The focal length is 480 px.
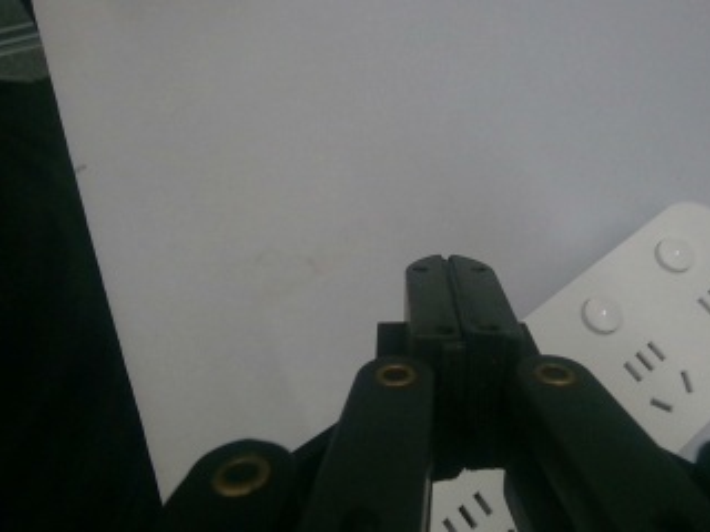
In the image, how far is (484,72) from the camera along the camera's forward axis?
0.863 ft

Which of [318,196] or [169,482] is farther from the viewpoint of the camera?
[318,196]

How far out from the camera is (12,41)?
4.186 ft

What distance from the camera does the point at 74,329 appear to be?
22.7cm

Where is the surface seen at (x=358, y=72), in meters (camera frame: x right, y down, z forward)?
(0.002, -0.106, 0.264)

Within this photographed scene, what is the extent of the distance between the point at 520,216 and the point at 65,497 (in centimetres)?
22.5

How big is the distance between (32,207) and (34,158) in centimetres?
5.3

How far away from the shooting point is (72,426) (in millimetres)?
206

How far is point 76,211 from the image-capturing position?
0.278 metres

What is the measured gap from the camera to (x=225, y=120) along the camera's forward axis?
0.830 feet

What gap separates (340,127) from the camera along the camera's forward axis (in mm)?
250

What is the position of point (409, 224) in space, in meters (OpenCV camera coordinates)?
(0.026, -0.019, 0.226)

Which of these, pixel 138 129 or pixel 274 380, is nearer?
pixel 274 380

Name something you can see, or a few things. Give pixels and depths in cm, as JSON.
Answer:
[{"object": "strip", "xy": [691, 322], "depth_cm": 17.2}]

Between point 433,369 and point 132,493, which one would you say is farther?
point 132,493

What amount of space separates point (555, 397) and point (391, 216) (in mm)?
170

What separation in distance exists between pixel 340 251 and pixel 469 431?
0.496 feet

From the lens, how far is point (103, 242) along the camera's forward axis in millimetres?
227
